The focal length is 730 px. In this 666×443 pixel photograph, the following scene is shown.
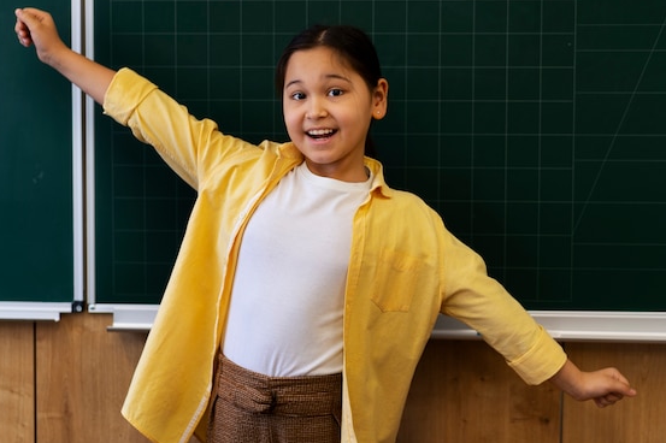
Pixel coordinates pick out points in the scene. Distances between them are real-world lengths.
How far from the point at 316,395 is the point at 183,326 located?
0.32 m

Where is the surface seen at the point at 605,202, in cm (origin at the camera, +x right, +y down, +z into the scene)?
(64, -4, 170)

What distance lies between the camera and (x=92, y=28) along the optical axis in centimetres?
172

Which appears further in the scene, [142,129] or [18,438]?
[18,438]

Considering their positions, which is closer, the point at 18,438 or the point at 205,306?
the point at 205,306

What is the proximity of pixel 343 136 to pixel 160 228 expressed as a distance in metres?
0.58

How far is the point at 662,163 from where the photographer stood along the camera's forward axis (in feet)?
5.52

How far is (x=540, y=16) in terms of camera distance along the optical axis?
5.49 ft

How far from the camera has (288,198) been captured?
1460mm

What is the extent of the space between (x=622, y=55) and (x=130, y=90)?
1.11 meters

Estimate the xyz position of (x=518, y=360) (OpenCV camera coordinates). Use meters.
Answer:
(0.38, 0.28, 1.48)

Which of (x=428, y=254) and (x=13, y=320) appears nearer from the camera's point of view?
(x=428, y=254)

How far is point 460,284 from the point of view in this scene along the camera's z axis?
1465mm

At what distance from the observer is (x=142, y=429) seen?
151 centimetres

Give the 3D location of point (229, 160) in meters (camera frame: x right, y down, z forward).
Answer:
(-0.22, -0.13, 1.53)

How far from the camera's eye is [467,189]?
1.71 m

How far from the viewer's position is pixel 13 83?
1743 mm

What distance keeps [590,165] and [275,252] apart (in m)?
0.78

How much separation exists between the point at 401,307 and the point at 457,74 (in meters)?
0.58

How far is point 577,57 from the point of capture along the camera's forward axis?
1675 mm

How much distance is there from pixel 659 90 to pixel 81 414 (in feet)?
5.24
